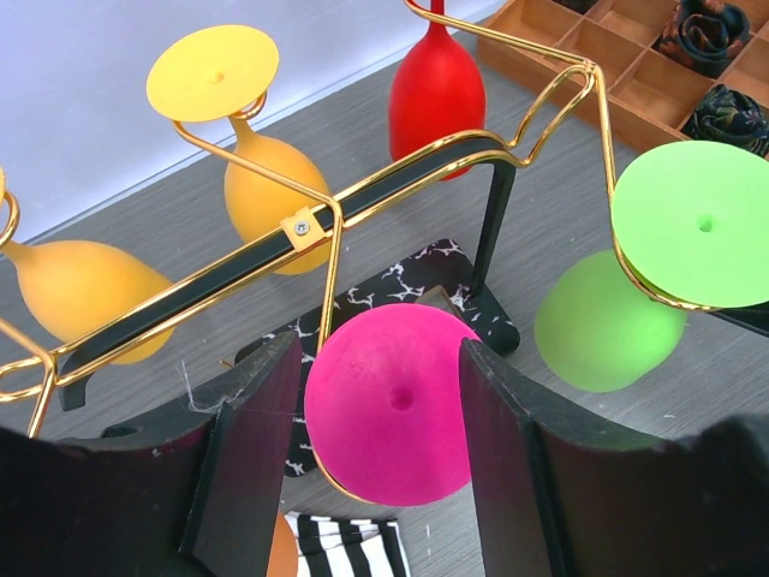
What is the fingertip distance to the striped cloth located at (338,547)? about 33.9 centimeters
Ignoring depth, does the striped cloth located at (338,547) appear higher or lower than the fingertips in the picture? lower
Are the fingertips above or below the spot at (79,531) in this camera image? above
